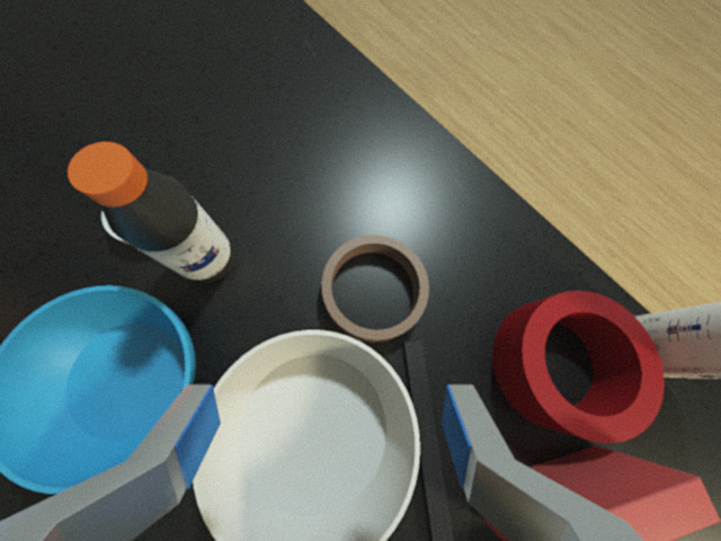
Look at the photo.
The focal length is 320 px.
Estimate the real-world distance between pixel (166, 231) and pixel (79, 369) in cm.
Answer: 15.8 cm
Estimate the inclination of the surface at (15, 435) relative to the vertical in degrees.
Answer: 18°
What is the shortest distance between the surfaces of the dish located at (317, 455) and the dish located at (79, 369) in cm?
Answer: 1.7 cm
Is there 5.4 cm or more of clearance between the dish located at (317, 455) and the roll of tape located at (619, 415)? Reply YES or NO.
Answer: YES
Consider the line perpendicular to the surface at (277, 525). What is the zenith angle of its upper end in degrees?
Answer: 69°
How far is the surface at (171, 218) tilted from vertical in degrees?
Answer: 23°
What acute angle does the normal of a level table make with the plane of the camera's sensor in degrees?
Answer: 73°
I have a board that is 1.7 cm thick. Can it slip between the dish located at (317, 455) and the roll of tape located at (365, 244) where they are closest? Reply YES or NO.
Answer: NO
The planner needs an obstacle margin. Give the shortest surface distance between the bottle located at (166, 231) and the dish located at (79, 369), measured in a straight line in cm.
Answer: 2.4 cm
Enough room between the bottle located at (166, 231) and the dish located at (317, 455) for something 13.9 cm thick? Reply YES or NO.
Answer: NO
